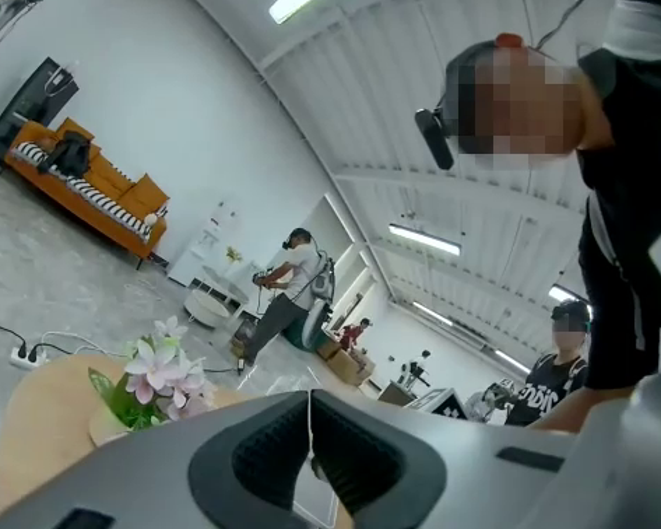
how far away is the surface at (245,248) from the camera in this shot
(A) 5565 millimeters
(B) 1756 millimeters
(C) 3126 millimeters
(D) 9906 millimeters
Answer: (C) 3126 millimeters
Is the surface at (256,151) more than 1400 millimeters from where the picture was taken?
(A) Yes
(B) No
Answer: (A) Yes
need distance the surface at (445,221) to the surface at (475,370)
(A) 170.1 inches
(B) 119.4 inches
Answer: (A) 170.1 inches
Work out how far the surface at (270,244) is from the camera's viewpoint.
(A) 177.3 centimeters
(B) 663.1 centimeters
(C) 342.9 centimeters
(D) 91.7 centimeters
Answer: (C) 342.9 centimeters
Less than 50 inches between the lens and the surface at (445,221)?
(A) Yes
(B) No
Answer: (B) No
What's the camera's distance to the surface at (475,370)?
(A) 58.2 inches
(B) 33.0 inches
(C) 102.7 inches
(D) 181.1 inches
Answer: (D) 181.1 inches
